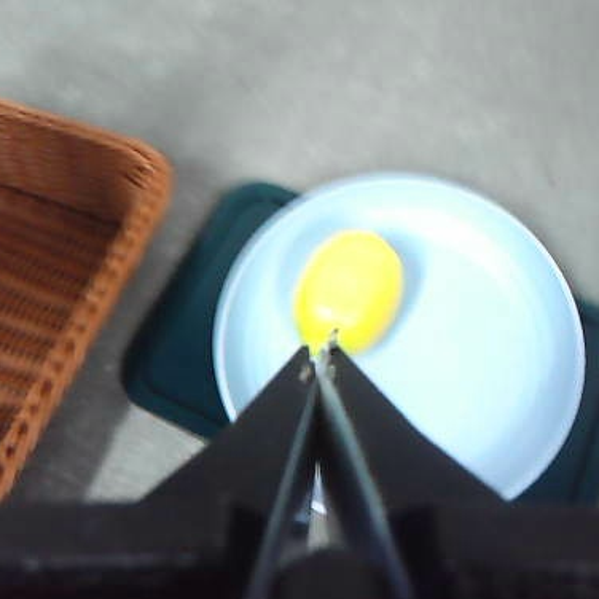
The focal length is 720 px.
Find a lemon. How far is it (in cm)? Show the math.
Pixel: (348, 289)
Endpoints: (295, 292), (402, 292)
Size in the image = 402 - 295 = 107 px
Physical size: about 5.8 cm
Depth = focal length * physical size / size in the image = 720 * 5.8 / 107 = 39.0 cm
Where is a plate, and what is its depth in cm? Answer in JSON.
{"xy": [499, 340], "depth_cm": 40.7}
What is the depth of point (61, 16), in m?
0.576
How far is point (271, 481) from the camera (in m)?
0.083
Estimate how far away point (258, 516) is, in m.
0.072
